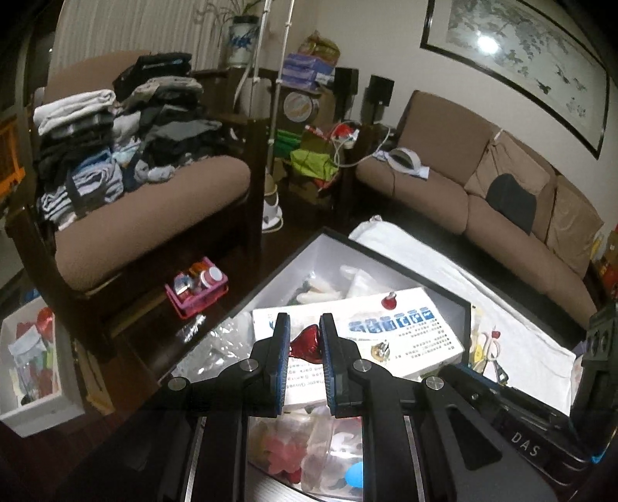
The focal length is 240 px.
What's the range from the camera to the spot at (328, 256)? 0.405 metres
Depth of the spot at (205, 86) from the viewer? 0.899 metres
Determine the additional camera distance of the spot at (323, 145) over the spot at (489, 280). 0.357 metres
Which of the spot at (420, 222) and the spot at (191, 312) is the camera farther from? The spot at (420, 222)
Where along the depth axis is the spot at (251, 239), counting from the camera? 1.026 metres
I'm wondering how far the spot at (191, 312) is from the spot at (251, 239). 0.415 metres
